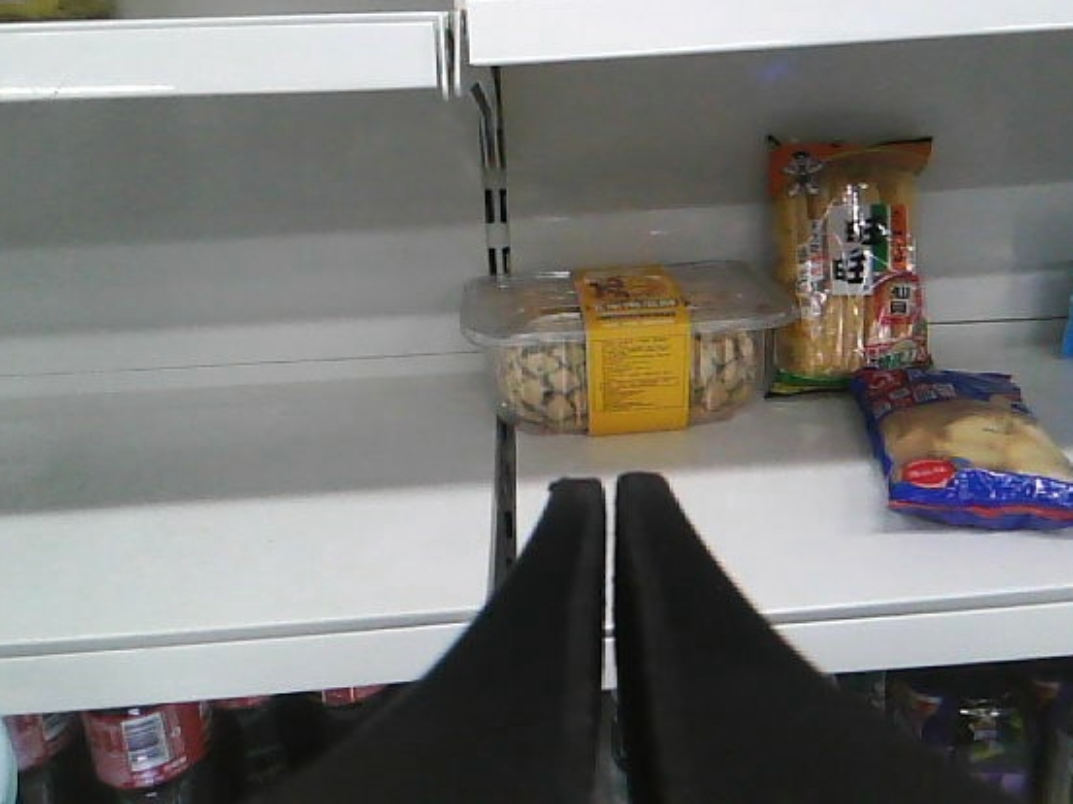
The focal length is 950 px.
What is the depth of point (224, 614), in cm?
50.3
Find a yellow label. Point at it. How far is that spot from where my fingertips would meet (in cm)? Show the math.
Where the fingertips would meet: pixel (600, 546), depth ≈ 12.0 cm
Yellow label: pixel (637, 327), depth ≈ 64.3 cm
Forward = object depth - fingertip depth = 64.3 - 12.0 = 52.3 cm
Right of the fingertips ≈ 2.5 cm
Down from the fingertips ≈ -1.7 cm
Distance = √(forward² + right² + down²) = √(52.3² + 2.5² + (-1.7)²) = 52.4 cm
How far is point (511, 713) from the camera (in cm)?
6.8
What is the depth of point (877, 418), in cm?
64.4
